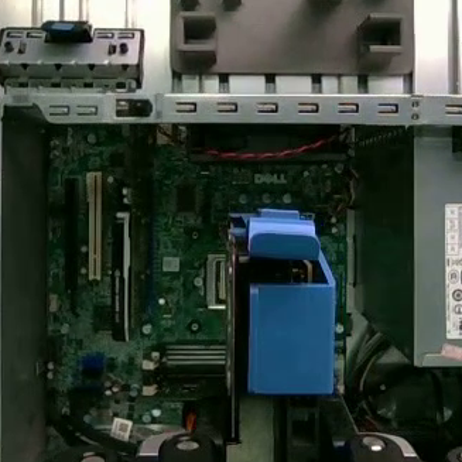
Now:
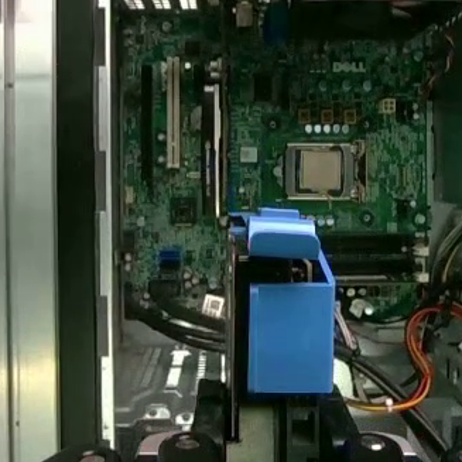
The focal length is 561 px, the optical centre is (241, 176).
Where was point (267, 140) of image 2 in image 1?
[189, 250]
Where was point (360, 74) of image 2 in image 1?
[282, 185]
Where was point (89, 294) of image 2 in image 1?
out of view
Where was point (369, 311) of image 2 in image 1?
hidden
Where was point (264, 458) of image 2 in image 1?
moved
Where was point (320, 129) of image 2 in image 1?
hidden
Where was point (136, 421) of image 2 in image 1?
out of view
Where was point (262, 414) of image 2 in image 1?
moved
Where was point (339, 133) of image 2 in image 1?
hidden
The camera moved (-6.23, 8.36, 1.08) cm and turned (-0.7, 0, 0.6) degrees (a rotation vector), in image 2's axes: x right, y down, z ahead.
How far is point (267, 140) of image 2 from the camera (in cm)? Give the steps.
Match in image 1: (189, 250)
Lens distortion: small
Without the rotation = (189, 250) rotated by (0.7, 0, -0.6) degrees = (190, 244)
Shift in y = 244 - 140 = 104 px
Pixels from centre = 244 - 176 = 68 px
Depth = (focal length * move down - pixels from centre * move ahead) / shift = (561 * 8.36 - 68 * 1.08) / 104 = (4689.96 - 73.44) / 104 = 4616.52 / 104 = 44.4 cm
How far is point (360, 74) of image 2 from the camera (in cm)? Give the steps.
Match in image 1: (282, 185)
Lens distortion: small
Without the rotation = (282, 185) rotated by (0.7, 0, -0.6) degrees = (282, 178)
Shift in y = 178 - 74 = 104 px
Pixels from centre = 178 - 176 = 2 px
Depth = (focal length * move down - pixels from centre * move ahead) / shift = (561 * 8.36 - 2 * 1.08) / 104 = (4689.96 - 2.16) / 104 = 4687.8 / 104 = 45.1 cm
